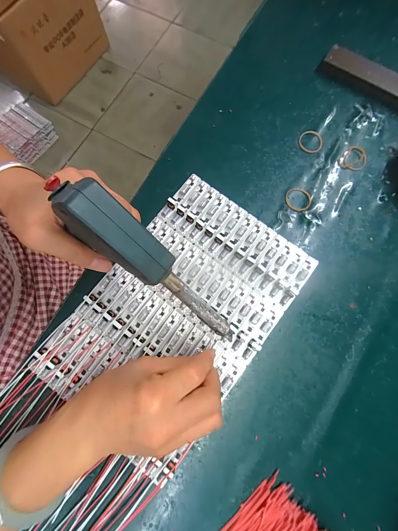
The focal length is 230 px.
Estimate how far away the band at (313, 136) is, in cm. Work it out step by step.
Opposite edges: (297, 142), (322, 142)
True size ≈ 3.4 cm
Apparent size = 322 − 297 = 25 px
Depth = focal length × true size / apparent size = 230 × 3.4 / 25 = 31.3 cm
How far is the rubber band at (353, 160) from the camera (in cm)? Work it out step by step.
Opposite edges: (337, 160), (366, 160)
True size ≈ 3.9 cm
Apparent size = 366 − 337 = 29 px
Depth = focal length × true size / apparent size = 230 × 3.9 / 29 = 30.9 cm
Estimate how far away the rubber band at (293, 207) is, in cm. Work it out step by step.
Opposite edges: (284, 200), (311, 200)
True size ≈ 3.5 cm
Apparent size = 311 − 284 = 27 px
Depth = focal length × true size / apparent size = 230 × 3.5 / 27 = 29.8 cm
